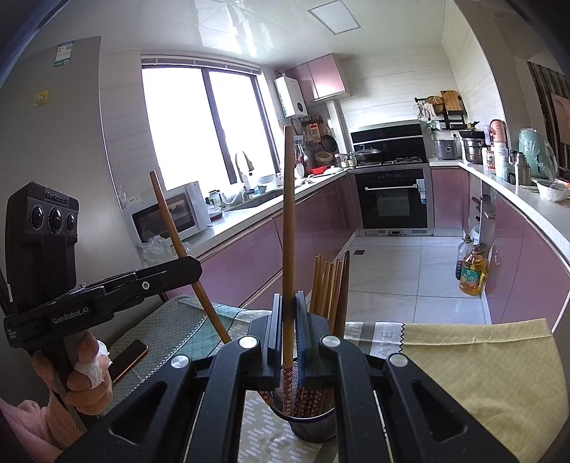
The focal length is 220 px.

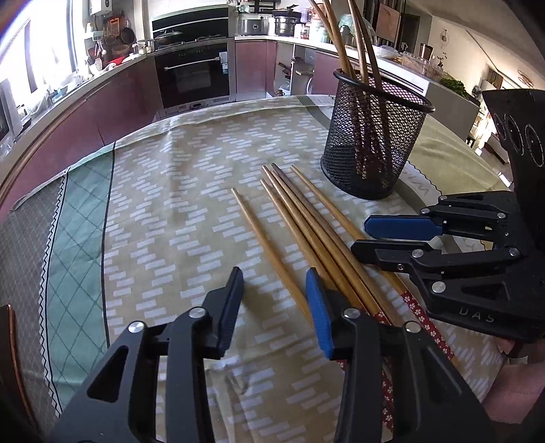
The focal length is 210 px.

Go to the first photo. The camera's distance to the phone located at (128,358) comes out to 1.2 feet.
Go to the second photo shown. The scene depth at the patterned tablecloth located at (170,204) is 0.5 feet.
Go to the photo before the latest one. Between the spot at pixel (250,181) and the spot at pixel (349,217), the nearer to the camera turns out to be the spot at pixel (250,181).
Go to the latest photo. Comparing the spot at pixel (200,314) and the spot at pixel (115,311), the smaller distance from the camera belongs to the spot at pixel (200,314).
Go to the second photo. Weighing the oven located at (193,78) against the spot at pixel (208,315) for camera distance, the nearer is the spot at pixel (208,315).
